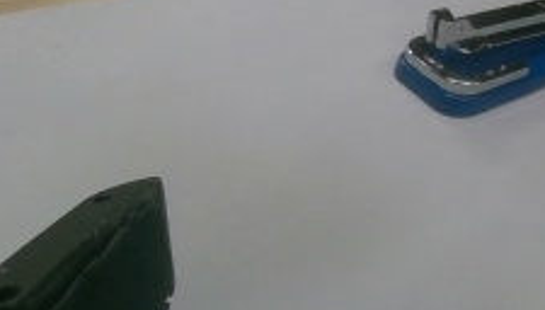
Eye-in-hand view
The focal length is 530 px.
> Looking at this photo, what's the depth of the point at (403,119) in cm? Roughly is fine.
Roughly 25 centimetres from the viewpoint.
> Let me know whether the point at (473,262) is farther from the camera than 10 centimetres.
yes
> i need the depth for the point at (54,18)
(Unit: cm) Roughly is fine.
35 centimetres or so.
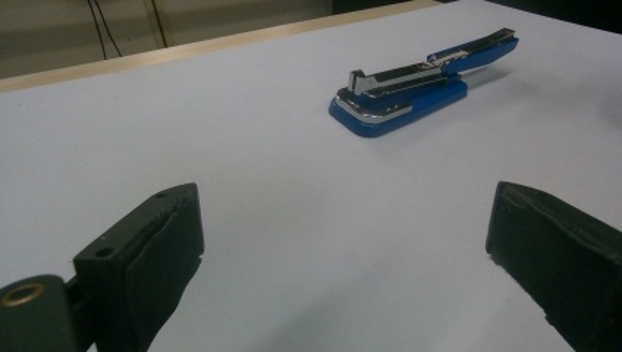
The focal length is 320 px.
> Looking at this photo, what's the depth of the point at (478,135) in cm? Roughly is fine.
Roughly 26 centimetres from the viewpoint.
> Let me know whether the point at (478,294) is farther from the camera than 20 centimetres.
no
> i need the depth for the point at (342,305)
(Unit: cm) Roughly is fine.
15 centimetres or so.
